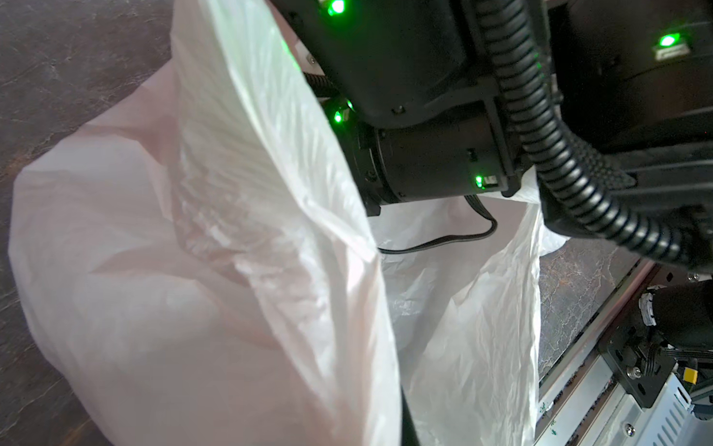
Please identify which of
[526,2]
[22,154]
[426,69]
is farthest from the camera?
[22,154]

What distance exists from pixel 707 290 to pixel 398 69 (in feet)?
1.273

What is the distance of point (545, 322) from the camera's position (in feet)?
1.078

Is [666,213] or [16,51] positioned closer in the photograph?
[666,213]

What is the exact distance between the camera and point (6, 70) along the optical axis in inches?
10.60

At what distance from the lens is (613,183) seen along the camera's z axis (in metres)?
0.082

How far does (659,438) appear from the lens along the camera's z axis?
317 mm

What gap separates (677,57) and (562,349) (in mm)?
322

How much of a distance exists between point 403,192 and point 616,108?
0.259 feet

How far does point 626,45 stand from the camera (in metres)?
0.086

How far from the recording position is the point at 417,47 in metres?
0.080

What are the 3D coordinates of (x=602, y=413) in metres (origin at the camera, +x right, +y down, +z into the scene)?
(0.241, 0.173, 0.311)

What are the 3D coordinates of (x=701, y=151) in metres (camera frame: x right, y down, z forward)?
(0.087, -0.017, 0.075)

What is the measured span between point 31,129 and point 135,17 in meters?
0.132

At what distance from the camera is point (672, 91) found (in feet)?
0.247

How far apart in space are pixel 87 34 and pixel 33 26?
3.6cm

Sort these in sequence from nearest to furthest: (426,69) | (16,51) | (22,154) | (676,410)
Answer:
1. (426,69)
2. (22,154)
3. (16,51)
4. (676,410)

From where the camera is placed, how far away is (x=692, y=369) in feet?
1.158

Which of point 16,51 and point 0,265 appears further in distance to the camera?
point 16,51

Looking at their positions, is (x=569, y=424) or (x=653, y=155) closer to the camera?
(x=653, y=155)

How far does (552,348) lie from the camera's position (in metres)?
0.322

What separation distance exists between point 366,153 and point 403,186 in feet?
0.066

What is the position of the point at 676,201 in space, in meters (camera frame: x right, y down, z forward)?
(0.082, -0.005, 0.077)
